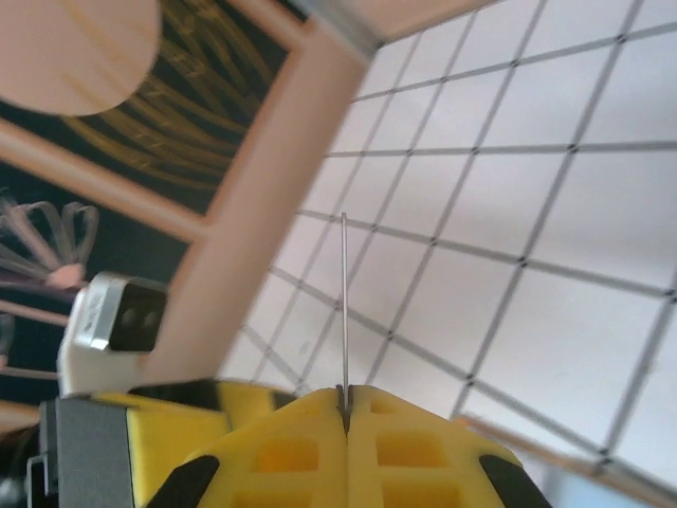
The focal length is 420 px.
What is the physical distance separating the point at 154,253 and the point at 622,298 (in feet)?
1.914

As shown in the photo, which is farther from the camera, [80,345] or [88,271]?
[88,271]

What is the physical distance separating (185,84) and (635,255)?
0.592 m

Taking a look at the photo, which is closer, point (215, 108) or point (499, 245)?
point (499, 245)

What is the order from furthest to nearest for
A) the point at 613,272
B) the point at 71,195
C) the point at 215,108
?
the point at 215,108 → the point at 71,195 → the point at 613,272

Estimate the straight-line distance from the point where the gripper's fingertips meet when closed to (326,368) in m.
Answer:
0.372

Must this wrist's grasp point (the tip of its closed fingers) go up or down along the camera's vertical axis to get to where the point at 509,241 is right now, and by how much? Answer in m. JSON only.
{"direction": "up", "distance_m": 0.048}

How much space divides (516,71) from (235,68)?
0.416 m

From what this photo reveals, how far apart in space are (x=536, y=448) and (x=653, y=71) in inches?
11.03

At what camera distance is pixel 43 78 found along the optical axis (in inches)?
20.63

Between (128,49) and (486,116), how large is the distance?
0.479m

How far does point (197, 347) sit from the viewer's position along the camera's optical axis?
2.216ft

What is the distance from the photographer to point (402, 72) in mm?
586

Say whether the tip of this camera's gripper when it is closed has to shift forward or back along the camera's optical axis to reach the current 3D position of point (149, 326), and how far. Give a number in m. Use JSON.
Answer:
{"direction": "forward", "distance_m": 0.153}

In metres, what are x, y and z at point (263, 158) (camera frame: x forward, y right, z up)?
(0.677, -0.120, 0.162)

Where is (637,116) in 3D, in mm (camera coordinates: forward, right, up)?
(298, 216, 102)

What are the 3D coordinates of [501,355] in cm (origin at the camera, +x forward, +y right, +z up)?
(30.6, 12.1, -7.1)

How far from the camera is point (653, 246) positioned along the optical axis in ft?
0.846

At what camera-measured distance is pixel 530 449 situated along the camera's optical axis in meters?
0.266

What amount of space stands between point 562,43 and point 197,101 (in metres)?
0.479

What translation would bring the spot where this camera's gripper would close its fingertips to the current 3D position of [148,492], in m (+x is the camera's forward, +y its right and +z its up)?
(0.056, -0.071, -0.050)

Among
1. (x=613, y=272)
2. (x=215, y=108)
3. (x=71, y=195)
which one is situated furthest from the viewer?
(x=215, y=108)

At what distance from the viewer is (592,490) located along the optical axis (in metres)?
0.224

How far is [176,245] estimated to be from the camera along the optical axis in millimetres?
637

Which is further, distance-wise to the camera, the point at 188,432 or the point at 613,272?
the point at 613,272

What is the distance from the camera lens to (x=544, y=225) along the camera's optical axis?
1.055 ft

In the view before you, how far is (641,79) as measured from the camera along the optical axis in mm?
307
